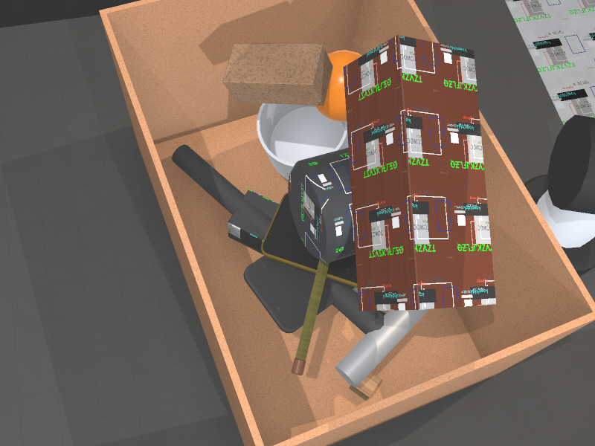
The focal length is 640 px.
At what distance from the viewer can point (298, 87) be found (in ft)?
1.773

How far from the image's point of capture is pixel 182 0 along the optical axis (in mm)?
556

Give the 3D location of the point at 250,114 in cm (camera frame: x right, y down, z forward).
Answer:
(-5.6, -12.8, 75.7)

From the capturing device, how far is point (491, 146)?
514 mm

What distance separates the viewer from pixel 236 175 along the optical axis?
0.728m

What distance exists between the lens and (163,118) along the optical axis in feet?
2.292

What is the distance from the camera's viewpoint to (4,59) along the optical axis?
30.41 inches

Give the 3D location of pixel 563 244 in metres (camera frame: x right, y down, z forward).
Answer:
(0.281, 0.023, 0.682)

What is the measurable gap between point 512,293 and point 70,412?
42.4cm

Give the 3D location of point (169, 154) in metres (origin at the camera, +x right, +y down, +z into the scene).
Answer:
(-0.146, -0.078, 0.733)

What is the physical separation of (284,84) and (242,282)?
0.230 meters

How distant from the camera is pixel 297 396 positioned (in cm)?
63.2

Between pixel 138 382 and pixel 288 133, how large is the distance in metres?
0.304

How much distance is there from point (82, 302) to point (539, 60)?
1791 millimetres

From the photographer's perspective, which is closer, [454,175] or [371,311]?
[454,175]

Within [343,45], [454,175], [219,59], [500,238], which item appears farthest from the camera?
[343,45]

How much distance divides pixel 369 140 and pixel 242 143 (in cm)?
28.6

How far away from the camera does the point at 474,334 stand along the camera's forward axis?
0.660 meters

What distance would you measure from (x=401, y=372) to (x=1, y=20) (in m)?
0.824

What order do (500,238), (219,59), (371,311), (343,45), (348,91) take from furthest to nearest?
(343,45) > (219,59) > (371,311) > (500,238) > (348,91)

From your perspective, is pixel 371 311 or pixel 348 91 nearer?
pixel 348 91

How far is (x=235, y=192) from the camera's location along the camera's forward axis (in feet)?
2.225
